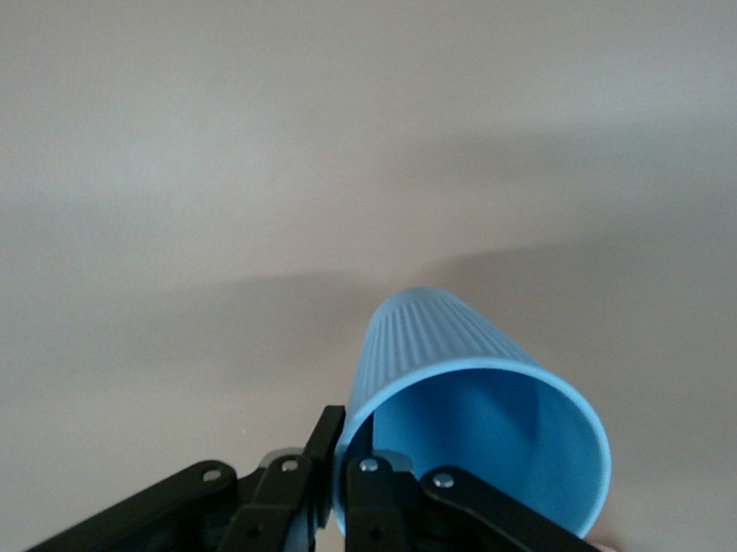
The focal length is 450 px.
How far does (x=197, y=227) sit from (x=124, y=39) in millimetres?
124

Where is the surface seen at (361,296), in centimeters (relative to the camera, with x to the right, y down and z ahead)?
(-0.8, 1.1, 32.0)

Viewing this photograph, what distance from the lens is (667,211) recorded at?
0.302m

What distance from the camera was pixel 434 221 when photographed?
30.6 centimetres

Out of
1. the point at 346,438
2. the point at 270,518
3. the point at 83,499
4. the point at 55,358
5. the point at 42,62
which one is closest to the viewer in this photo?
the point at 270,518

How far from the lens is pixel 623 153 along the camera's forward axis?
11.53 inches

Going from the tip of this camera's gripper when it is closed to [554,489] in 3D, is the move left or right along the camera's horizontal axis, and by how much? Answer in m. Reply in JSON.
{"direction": "right", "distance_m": 0.066}

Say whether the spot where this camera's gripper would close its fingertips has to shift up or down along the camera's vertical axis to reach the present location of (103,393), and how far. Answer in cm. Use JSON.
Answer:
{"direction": "down", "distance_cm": 2.5}

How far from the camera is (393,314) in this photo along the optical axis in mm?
199

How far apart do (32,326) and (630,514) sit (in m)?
0.492

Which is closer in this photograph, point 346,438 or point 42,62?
point 346,438

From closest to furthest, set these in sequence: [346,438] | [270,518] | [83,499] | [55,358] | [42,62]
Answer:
[270,518] → [346,438] → [42,62] → [55,358] → [83,499]

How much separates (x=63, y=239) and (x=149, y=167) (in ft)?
0.272

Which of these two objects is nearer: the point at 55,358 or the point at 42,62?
the point at 42,62

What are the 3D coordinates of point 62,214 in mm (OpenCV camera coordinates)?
(-215, -46, 307)

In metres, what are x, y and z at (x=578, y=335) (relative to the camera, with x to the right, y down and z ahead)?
(0.151, 0.040, 0.325)

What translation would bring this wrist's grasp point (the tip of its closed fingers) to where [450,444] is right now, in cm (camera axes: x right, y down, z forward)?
(4.3, 0.5, 1.8)

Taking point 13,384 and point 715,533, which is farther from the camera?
point 715,533

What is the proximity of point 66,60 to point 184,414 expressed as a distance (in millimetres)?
258

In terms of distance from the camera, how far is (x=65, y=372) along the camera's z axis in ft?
1.106

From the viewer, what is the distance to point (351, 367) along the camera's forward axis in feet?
1.094

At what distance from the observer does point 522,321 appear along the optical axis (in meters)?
0.323

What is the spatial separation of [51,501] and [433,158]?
1.349 ft

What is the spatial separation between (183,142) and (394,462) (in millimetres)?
255

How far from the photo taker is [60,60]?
28.2cm

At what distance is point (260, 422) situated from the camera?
346mm

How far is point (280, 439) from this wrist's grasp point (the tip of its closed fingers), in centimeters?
20.6
